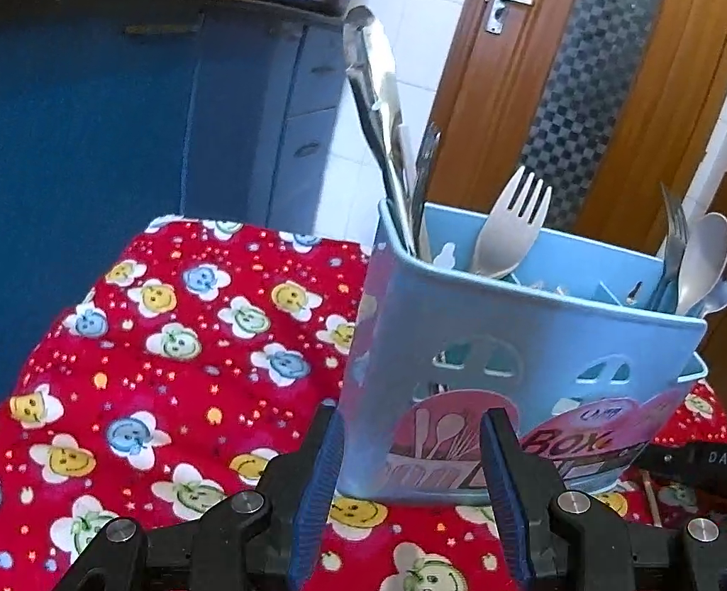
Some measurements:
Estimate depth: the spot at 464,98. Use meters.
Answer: ~1.19 meters.
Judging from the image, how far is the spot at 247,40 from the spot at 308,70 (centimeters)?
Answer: ~33 centimeters.
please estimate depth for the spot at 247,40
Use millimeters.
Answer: ~692 millimeters.
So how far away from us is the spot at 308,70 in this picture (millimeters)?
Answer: ~995 millimeters.
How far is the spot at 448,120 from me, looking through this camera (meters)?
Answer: ~1.24 meters.
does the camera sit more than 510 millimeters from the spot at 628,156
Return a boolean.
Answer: True
